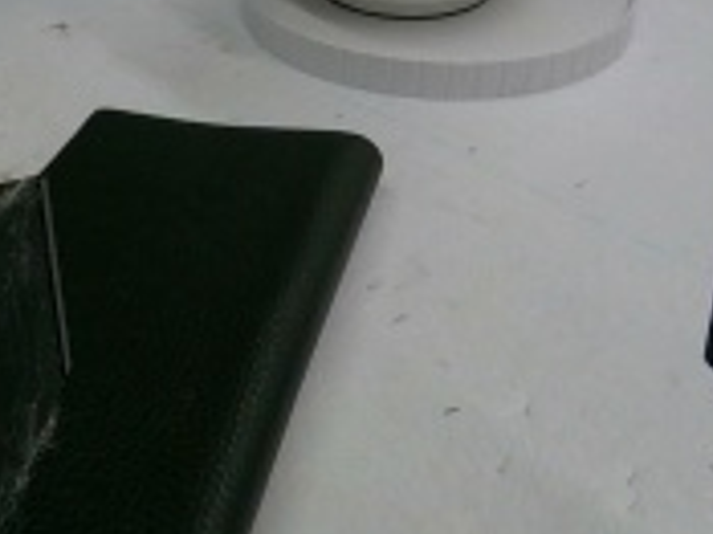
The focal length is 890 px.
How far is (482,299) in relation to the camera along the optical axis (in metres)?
0.24

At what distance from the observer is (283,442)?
0.670 ft

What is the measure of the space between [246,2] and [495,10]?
10.2cm

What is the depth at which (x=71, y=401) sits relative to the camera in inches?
7.44

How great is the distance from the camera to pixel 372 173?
263 mm

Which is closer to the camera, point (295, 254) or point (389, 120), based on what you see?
point (295, 254)

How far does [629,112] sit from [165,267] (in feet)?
0.61

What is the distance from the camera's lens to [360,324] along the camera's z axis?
235 mm

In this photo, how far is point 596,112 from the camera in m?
0.32

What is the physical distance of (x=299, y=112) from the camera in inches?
12.53

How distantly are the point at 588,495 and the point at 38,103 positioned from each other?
23.5 cm

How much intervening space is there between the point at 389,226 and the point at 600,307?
2.59 inches

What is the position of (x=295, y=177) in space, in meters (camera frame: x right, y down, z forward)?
(-0.018, -0.025, 0.252)

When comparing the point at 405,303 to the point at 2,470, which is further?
the point at 405,303

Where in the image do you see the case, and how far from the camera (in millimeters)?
[209,319], 207 millimeters

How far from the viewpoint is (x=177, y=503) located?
170 mm

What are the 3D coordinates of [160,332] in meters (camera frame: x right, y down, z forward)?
(-0.046, 0.015, 0.204)

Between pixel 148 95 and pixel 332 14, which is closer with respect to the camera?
pixel 148 95
